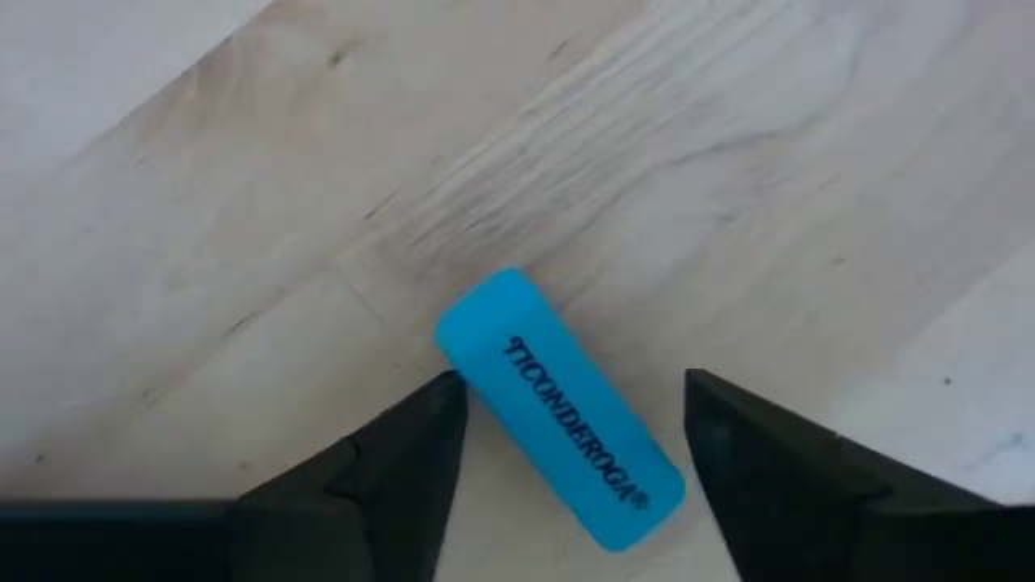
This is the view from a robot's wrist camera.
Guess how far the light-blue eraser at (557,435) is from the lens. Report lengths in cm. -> around 8.7 cm
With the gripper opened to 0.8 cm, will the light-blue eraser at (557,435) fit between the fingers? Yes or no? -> no
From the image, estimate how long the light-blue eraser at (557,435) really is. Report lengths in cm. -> around 5.2 cm
